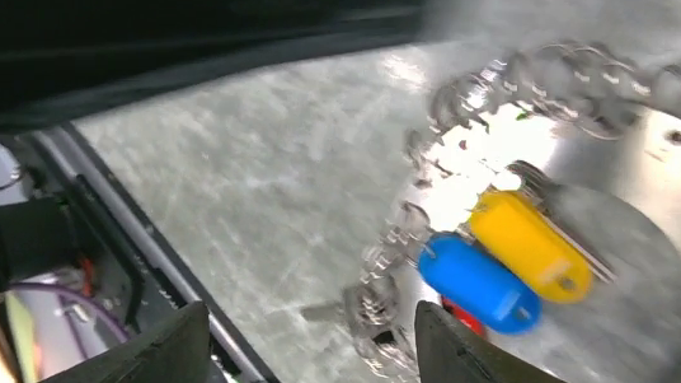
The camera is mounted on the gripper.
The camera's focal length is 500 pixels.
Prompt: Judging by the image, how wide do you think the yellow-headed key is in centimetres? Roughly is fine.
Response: 2 centimeters

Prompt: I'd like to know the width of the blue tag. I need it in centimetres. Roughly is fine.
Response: 2 centimeters

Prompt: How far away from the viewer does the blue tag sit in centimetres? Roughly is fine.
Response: 19 centimeters

